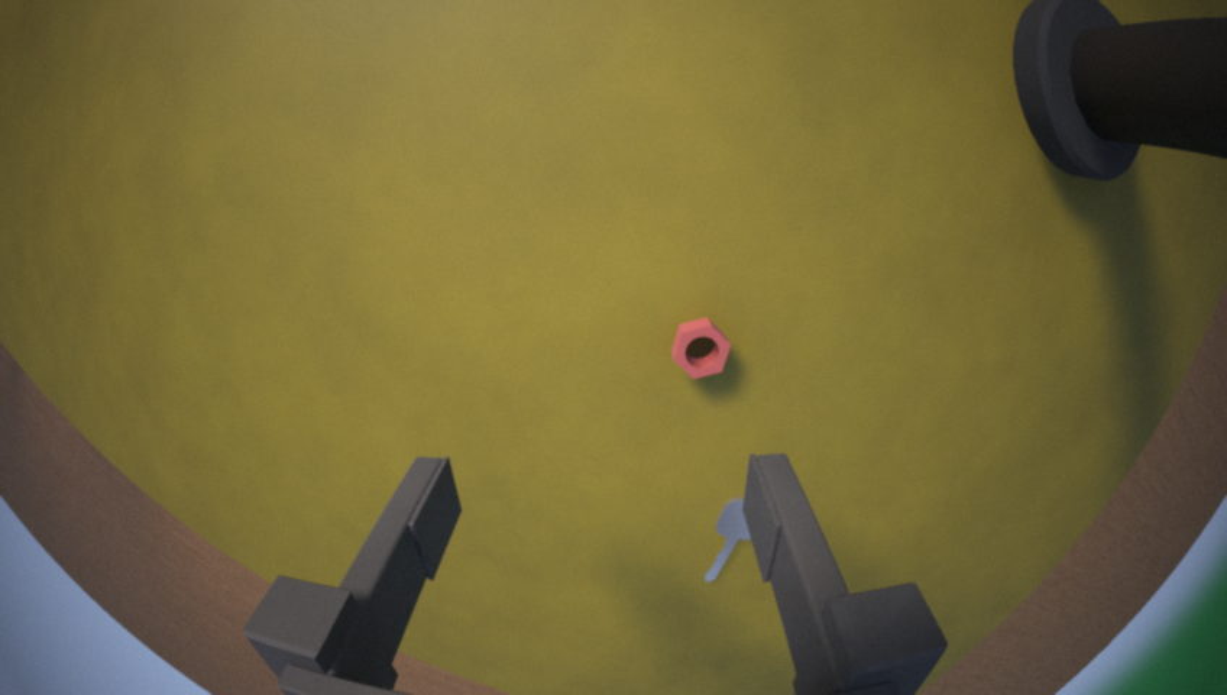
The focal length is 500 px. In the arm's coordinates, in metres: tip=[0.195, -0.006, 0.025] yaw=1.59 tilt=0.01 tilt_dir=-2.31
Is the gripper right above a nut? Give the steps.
Nut: at (708, 361)
Where the gripper would land: (608, 386)
Gap right in the image ≈ 0.039 m
Gap up in the image ≈ 0.012 m
Image right, in the arm's axes = (cos(yaw), sin(yaw)) = (cos(1.59), sin(1.59)) = (-0.019, 1.000)
Image up, in the arm's axes = (-sin(yaw), cos(yaw)) = (-1.000, -0.019)
Move = gap right * image right + gap up * image up = 0.039 * (-0.019, 1.000) + 0.012 * (-1.000, -0.019) = (-0.013, 0.039) m
New position = tip + move = (0.195, -0.006) + (-0.013, 0.039) = (0.182, 0.033) m
Distance to move = sqrt((-0.013)^2 + 0.039^2) = 0.041 m
Lined up (within 0.02 m)? 0.041 >= 0.02, so no
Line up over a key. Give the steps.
Key: at (731, 532)
Where the gripper would land: (608, 386)
Gap right in the image ≈ 0.057 m
Gap up in the image ≈ -0.078 m
Image right, in the arm's axes = (cos(yaw), sin(yaw)) = (cos(1.59), sin(1.59)) = (-0.019, 1.000)
Image up, in the arm's axes = (-sin(yaw), cos(yaw)) = (-1.000, -0.019)
Move = gap right * image right + gap up * image up = 0.057 * (-0.019, 1.000) + (-0.078) * (-1.000, -0.019) = (0.077, 0.058) m
New position = tip + move = (0.195, -0.006) + (0.077, 0.058) = (0.272, 0.052) m
Distance to move = sqrt(0.077^2 + 0.058^2) = 0.096 m
Already lined up (within 0.02 m)? 0.096 >= 0.02, so no
